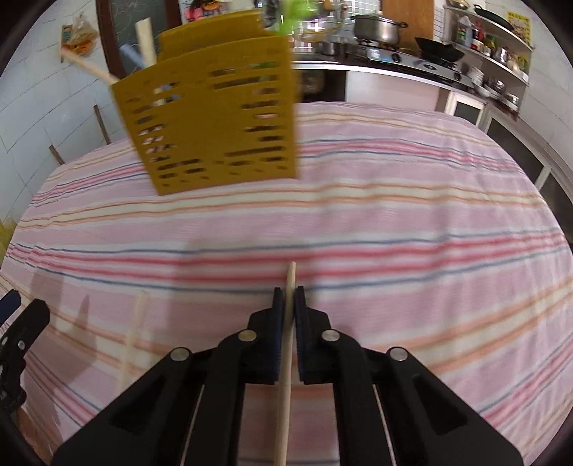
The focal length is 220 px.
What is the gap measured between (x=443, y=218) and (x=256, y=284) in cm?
16.5

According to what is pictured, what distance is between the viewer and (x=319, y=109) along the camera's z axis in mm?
290

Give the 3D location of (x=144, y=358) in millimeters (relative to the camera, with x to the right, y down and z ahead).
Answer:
(-94, 81, 106)

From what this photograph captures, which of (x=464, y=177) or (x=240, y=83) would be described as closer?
(x=240, y=83)

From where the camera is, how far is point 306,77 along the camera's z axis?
0.785 metres

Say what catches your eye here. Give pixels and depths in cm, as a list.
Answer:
- yellow slotted utensil holder (215, 122): 15.5 cm
- striped cloth (394, 222): 16.1 cm
- wooden chopstick (291, 274): 13.5 cm

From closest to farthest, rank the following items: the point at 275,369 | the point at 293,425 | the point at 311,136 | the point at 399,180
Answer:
the point at 275,369 < the point at 293,425 < the point at 399,180 < the point at 311,136

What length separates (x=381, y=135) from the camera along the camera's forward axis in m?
0.243

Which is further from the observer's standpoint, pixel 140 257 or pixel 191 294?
pixel 140 257

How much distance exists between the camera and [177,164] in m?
0.182

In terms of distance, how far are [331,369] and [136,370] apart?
129 millimetres

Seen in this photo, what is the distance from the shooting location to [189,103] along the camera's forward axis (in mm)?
138

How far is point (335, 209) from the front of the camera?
0.174 m

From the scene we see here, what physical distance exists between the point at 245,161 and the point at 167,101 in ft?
0.296

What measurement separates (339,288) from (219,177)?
0.147 metres

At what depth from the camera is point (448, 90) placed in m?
0.718

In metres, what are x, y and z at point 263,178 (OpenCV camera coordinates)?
(-0.023, -0.054, 0.204)

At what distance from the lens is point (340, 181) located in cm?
19.4
